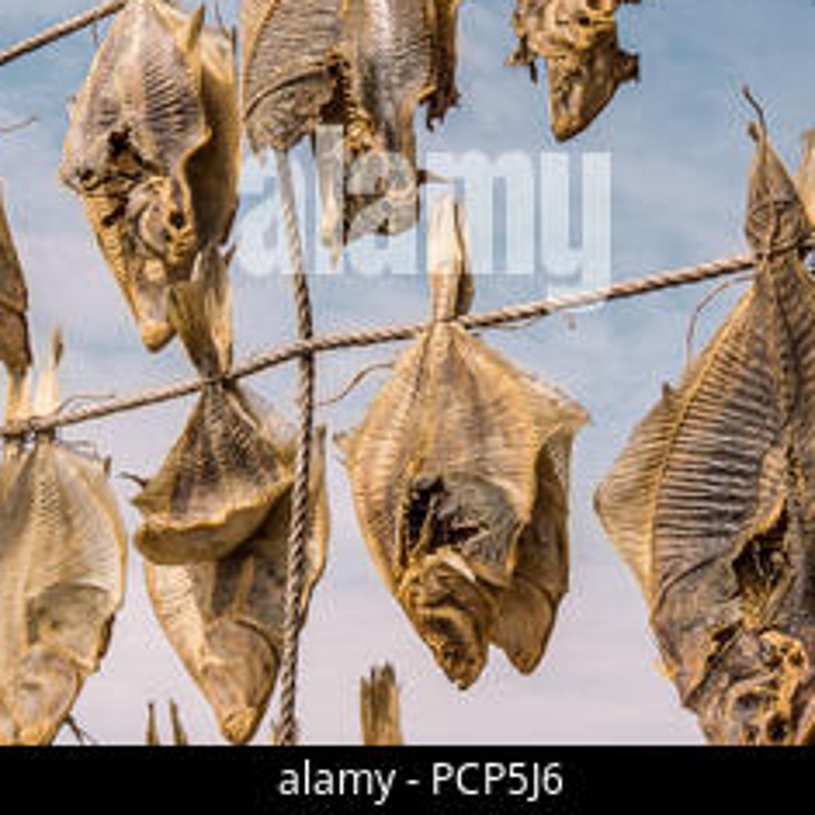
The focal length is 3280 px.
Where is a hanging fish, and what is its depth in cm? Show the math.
Location: (792, 504)
Endpoints: (757, 130), (806, 740)
Apparent span = √((806 − 757)² + (740 − 130)²) = 612 px
Real span ≈ 31.0 cm
Distance from the camera = focal length × real span ÷ apparent span = 3280 × 31.0 ÷ 612 = 166.1 cm
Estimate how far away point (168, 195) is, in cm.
198.1
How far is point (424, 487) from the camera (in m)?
1.796
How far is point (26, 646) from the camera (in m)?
2.159
